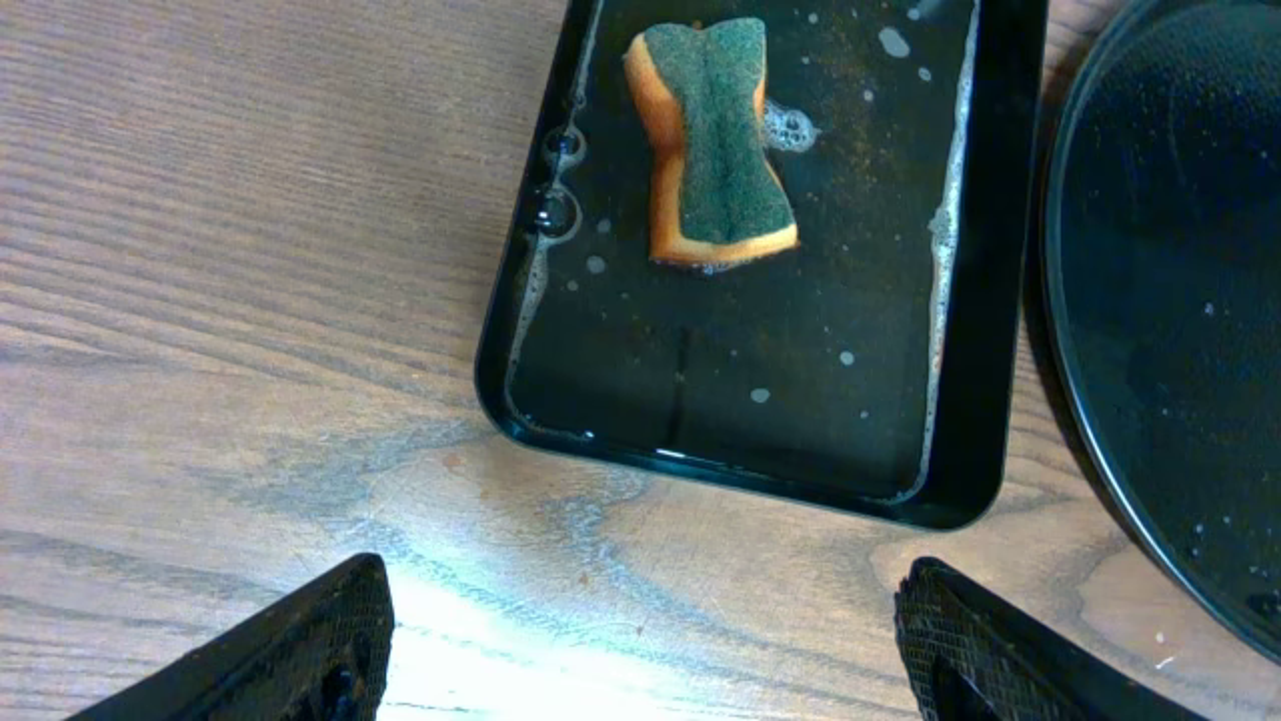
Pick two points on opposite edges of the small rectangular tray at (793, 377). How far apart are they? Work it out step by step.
Real size ≈ 19.2 cm
Edges: (518, 216), (1022, 268)
Size in pixels = sqrt((1022 - 518)^2 + (268 - 216)^2) = 507 px
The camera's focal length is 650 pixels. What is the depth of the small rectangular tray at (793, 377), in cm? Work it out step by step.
Depth = focal length * real size / size in pixels = 650 * 19.2 / 507 = 24.6 cm
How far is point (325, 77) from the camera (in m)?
0.25
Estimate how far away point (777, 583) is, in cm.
24.8
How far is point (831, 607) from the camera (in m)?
0.25
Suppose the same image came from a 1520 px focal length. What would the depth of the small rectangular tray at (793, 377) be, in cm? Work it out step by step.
Depth = focal length * real size / size in pixels = 1520 * 19.2 / 507 = 57.6 cm
